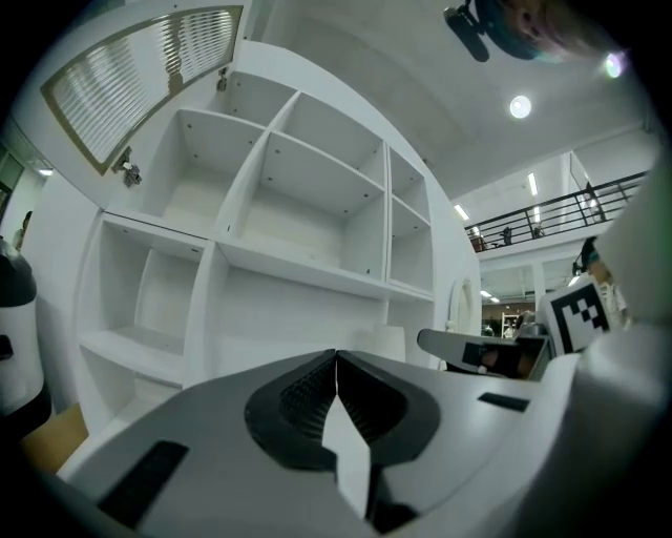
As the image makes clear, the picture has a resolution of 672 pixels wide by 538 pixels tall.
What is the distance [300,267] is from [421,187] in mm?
763

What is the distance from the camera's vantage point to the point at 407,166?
26.31 inches

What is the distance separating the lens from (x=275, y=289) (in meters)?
0.514

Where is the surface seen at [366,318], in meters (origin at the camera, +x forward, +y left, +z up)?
(0.683, -0.140, -0.223)

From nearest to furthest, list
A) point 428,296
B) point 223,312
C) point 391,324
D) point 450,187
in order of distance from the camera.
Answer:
point 223,312
point 428,296
point 391,324
point 450,187

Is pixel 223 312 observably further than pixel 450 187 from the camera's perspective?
No

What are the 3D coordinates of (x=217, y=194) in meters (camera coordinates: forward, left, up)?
(0.456, 0.417, 0.264)

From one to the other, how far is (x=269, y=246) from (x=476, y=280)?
2351 millimetres

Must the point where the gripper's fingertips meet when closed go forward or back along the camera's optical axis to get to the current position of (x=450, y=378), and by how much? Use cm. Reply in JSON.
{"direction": "back", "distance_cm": 5.5}

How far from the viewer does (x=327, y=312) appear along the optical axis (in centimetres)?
59.3

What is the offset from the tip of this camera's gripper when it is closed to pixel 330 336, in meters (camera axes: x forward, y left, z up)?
(0.473, 0.029, -0.208)

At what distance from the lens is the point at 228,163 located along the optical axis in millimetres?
426

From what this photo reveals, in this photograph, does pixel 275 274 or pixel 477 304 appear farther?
pixel 477 304

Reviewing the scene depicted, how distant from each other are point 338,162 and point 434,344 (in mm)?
485

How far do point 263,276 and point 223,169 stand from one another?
1.408 ft

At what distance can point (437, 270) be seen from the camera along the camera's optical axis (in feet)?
3.496

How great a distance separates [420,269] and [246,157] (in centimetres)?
77.0

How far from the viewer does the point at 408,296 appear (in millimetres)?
523

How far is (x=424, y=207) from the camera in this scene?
0.672m

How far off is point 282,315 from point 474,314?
1.943m

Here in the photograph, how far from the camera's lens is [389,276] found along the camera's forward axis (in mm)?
437

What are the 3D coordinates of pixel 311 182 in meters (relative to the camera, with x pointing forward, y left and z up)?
(0.503, 0.084, 0.300)

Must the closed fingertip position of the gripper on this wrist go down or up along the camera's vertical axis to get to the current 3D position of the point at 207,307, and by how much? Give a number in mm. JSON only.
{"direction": "down", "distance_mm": 25}

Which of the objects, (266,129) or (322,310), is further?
(322,310)

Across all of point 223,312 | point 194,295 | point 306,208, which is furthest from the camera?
point 306,208

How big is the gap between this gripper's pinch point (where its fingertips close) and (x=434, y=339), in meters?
0.103

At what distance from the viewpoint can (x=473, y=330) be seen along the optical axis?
131.6 cm
